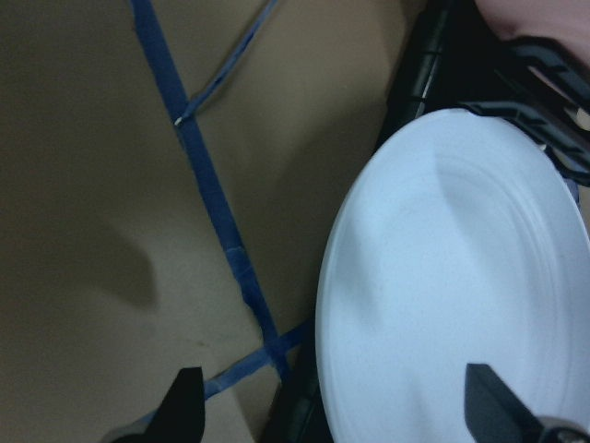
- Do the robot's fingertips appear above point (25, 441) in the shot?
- Yes
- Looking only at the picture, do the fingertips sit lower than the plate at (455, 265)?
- Yes
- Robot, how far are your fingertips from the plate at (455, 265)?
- About 4.5 in
